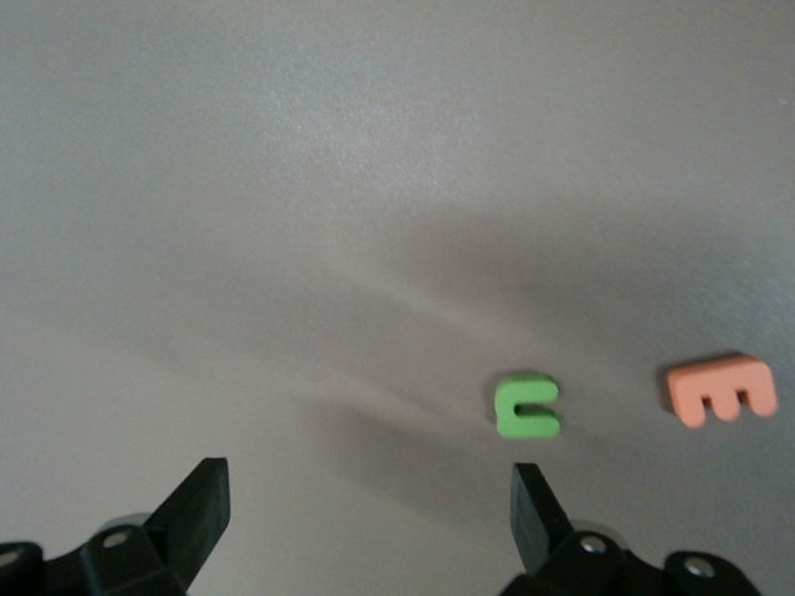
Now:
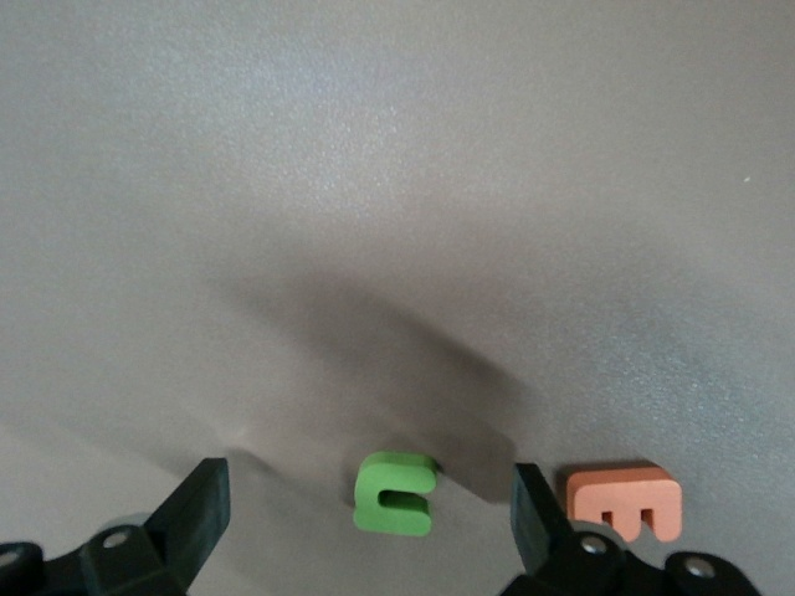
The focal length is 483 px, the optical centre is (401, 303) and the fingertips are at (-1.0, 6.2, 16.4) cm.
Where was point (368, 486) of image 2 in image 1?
[504, 402]
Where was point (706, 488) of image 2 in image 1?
[793, 366]
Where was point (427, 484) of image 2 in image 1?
[551, 395]
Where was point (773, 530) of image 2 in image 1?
out of view
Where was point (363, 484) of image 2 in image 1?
[500, 401]
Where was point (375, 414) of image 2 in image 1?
[498, 346]
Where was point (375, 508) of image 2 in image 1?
[513, 419]
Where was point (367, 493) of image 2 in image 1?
[504, 408]
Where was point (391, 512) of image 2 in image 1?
[526, 420]
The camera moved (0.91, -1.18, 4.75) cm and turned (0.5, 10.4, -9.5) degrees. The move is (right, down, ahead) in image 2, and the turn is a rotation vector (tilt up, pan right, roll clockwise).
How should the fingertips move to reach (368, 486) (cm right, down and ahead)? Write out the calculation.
Same point in image 1: (504, 402)
Lens distortion: small
Corrected for the turn = (504, 402) rotated by (-0.5, -10.4, 9.5) degrees = (398, 413)
Parallax in y = 413 − 486 = -73 px
Pixels from centre = 413 − 303 = 110 px
Depth = (focal length × move down − pixels from centre × move ahead) ÷ parallax = (483 × (-1.18) − 110 × 4.75) ÷ (-73) = (-569.94 − 522.5) ÷ (-73) = -1092.44 ÷ (-73) = 15.0 cm
Right of the camera = (x − centre x) × depth ÷ focal length = (368 − 401) × 15.0 ÷ 483 = -1.0 cm
Down from the camera = (y − centre y) × depth ÷ focal length = (486 − 303) × 15.0 ÷ 483 = 5.7 cm
Offset = (right, down, depth) − fingertips = (-1.0, 5.7, 15.0) − (-1.0, 6.2, 16.4) = (0.0, -0.5, -1.4) cm
Between the fingers? yes
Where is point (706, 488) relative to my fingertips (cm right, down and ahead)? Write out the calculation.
Same point in image 1: (793, 366)
Lens distortion: small
Corrected for the turn = (793, 366) rotated by (-0.5, -10.4, 9.5) degrees = (652, 413)
Parallax in y = 413 − 488 = -75 px
Pixels from centre = 413 − 303 = 110 px
Depth = (focal length × move down − pixels from centre × move ahead) ÷ parallax = (483 × (-1.18) − 110 × 4.75) ÷ (-75) = (-569.94 − 522.5) ÷ (-75) = -1092.44 ÷ (-75) = 14.6 cm
Right of the camera ≈ 9.4 cm
Down from the camera ≈ 5.6 cm
Offset = (right, down, depth) − fingertips = (9.4, 5.6, 14.6) − (-1.0, 6.2, 16.4) = (10.4, -0.6, -1.8) cm
Between the fingers? no
